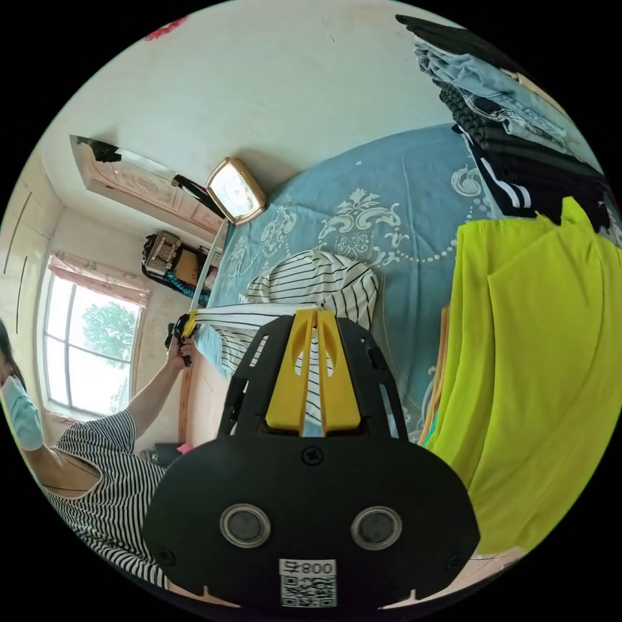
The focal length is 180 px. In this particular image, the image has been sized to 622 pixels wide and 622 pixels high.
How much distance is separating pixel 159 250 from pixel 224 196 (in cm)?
173.6

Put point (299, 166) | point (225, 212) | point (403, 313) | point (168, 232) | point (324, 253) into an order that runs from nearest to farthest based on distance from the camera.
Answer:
1. point (403, 313)
2. point (324, 253)
3. point (299, 166)
4. point (225, 212)
5. point (168, 232)

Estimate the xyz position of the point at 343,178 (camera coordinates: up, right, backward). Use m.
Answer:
(0.535, 0.110, -0.586)

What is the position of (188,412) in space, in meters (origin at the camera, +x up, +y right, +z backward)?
(-2.117, -2.788, -3.100)

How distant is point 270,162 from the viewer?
31.33 inches

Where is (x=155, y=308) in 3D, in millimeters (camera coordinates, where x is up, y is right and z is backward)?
(138, -2994, -2634)

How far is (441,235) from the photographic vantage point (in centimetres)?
32.6

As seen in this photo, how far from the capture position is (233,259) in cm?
111.6

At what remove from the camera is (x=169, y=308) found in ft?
9.36

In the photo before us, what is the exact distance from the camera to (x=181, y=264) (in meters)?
2.31

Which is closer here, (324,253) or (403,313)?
(403,313)

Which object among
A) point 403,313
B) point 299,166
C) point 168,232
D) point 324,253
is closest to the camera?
point 403,313

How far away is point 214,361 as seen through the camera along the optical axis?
2.992ft

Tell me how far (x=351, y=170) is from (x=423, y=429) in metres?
0.83

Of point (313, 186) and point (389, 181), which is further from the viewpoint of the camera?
point (313, 186)

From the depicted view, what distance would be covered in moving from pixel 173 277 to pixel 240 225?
6.268 ft

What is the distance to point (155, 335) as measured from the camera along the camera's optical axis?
268.9 cm

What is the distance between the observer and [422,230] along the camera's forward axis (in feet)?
1.18

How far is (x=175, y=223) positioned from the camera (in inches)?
70.73

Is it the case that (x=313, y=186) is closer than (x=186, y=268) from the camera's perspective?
Yes

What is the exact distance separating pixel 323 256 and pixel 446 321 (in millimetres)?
393

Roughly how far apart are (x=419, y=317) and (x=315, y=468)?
35.7 cm

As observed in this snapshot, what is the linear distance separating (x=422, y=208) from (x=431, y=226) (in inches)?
2.57
